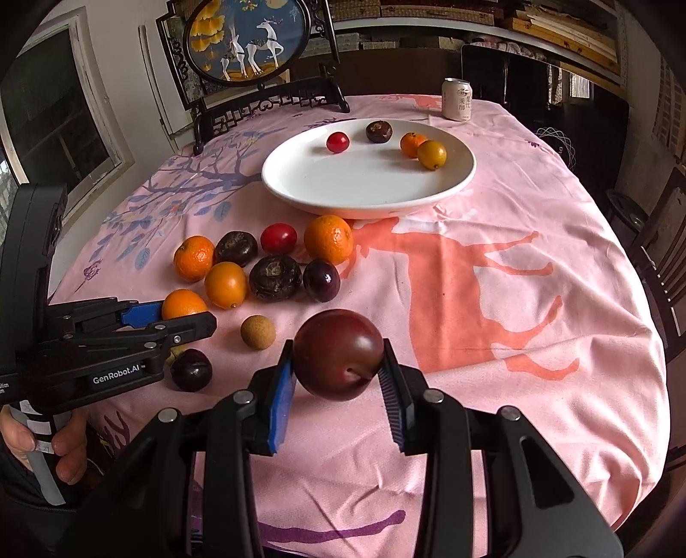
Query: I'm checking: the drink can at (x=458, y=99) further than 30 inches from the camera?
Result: no
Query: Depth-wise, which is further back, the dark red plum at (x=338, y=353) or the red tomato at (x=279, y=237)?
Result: red tomato
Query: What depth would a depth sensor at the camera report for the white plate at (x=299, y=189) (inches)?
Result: 11.5
